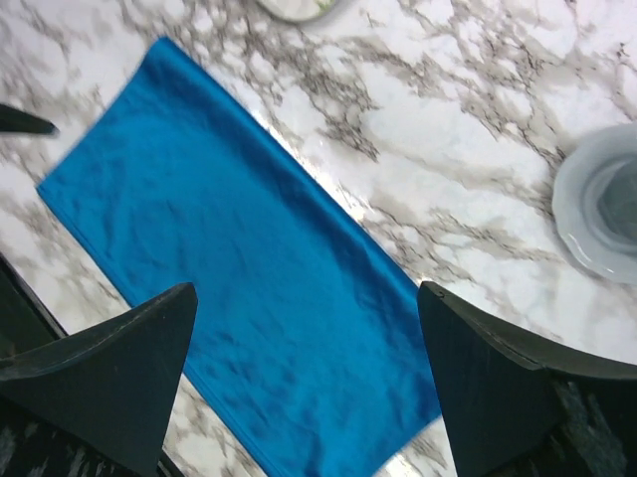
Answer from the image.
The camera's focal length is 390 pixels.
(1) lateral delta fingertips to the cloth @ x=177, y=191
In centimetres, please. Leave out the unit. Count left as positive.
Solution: 15.0
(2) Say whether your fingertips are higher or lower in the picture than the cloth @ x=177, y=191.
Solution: lower
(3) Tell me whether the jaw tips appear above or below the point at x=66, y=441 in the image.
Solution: above
